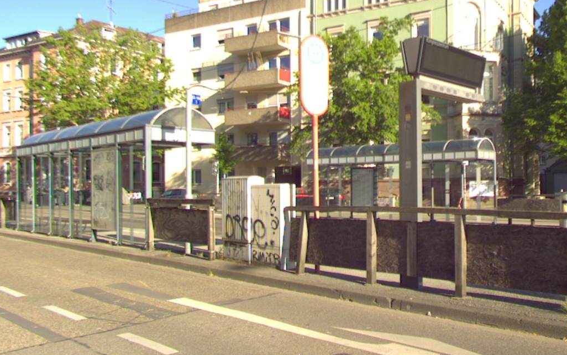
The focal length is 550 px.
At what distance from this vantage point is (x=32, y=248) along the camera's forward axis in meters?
14.8

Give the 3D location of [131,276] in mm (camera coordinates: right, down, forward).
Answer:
(-2453, 1585, 9652)

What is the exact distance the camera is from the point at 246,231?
940cm

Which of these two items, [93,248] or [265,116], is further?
[265,116]

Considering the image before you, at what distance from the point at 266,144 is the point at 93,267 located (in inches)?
1294

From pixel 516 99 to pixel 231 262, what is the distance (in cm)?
2769

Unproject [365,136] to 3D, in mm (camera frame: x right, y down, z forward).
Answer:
(4856, -2353, 32346)

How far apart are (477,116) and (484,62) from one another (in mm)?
26756

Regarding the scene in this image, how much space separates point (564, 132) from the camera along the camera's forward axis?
31.6 meters

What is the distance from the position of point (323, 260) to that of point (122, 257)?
17.2 feet

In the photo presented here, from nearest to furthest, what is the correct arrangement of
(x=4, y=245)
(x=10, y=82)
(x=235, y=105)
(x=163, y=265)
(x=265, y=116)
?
1. (x=163, y=265)
2. (x=4, y=245)
3. (x=265, y=116)
4. (x=235, y=105)
5. (x=10, y=82)

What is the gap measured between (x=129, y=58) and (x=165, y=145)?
116ft

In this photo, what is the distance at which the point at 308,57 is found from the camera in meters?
8.36

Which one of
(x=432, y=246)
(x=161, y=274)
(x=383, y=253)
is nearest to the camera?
(x=432, y=246)

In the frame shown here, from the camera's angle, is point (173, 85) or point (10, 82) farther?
point (10, 82)

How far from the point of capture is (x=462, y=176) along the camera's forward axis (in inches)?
765

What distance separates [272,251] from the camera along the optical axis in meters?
8.96

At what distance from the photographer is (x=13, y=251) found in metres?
14.2

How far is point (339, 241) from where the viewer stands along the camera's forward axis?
7862 mm

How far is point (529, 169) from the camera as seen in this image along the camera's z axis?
38235 millimetres

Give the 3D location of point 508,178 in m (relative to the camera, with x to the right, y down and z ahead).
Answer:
(16.21, 0.06, 37.91)

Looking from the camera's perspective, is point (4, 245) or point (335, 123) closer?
point (4, 245)

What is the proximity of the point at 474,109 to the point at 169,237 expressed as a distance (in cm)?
2643
